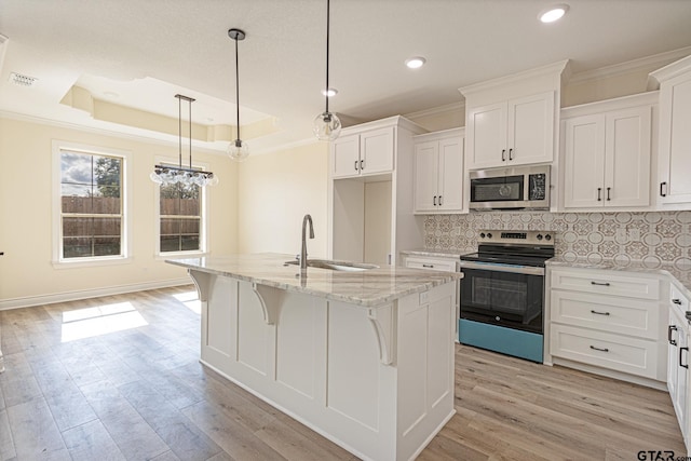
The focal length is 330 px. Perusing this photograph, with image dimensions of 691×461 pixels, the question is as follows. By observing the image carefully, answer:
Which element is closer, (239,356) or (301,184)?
(239,356)

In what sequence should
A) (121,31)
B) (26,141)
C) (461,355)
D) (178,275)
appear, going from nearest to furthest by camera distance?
(121,31) < (461,355) < (26,141) < (178,275)

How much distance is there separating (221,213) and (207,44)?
15.2 ft

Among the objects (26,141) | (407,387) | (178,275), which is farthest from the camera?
(178,275)

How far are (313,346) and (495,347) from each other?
2.07m

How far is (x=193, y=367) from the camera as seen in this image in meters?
2.92

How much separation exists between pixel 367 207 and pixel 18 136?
496 cm

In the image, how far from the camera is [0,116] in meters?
4.48

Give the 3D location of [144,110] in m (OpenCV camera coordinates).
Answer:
(-3.21, -1.91, 5.32)

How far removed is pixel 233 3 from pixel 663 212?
3.79 m

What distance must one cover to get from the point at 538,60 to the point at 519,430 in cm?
290

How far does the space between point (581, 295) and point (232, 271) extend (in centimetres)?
284

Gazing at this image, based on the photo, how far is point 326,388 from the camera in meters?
2.00

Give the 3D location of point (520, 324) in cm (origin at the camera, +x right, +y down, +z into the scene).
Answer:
(162, 87, 308)

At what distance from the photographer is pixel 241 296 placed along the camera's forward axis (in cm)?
256

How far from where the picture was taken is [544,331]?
300 cm

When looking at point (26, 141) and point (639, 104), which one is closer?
point (639, 104)

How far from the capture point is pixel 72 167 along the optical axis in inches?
206

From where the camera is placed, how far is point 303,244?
237 centimetres

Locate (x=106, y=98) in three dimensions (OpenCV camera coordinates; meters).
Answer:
(-3.42, -1.88, 4.77)

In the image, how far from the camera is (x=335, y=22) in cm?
241

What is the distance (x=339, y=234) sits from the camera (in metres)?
4.52

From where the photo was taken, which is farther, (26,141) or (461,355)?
(26,141)
